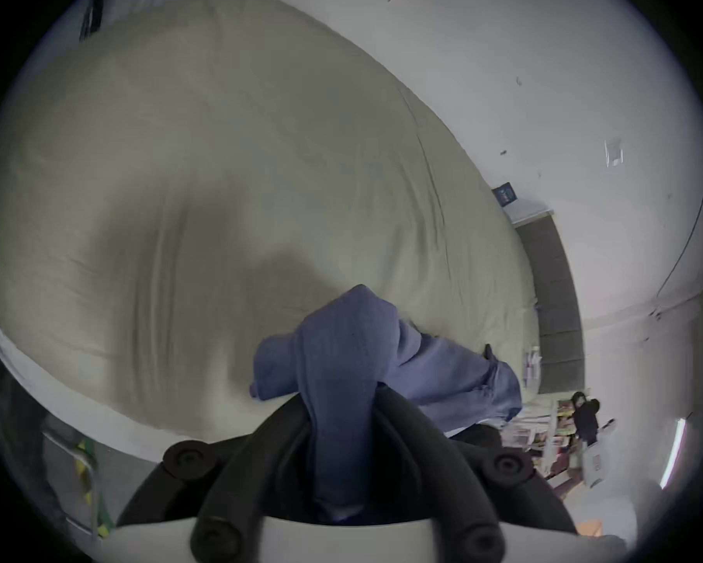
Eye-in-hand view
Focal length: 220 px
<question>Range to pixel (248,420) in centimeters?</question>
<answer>15</answer>
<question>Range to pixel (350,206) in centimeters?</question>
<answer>27</answer>
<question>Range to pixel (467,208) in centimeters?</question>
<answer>58</answer>
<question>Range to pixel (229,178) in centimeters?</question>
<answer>18</answer>
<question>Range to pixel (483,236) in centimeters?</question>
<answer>61</answer>
